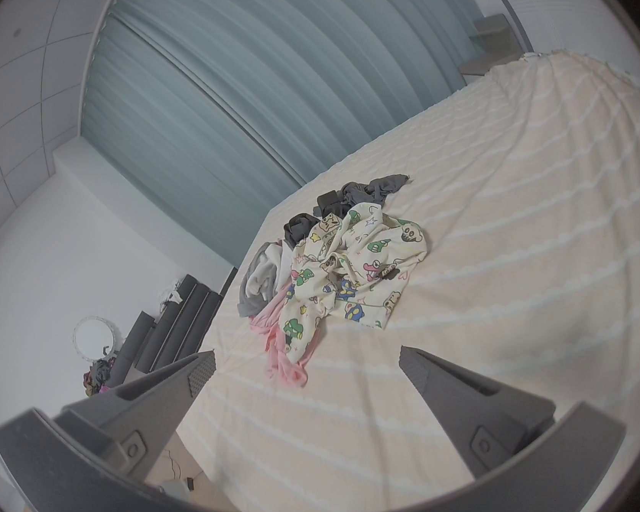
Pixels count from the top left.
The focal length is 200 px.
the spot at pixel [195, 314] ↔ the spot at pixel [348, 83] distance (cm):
255
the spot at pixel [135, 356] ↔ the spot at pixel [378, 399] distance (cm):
226
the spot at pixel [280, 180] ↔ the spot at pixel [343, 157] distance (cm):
54
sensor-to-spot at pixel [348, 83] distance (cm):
95
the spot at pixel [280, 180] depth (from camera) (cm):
152
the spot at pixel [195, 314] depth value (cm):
195
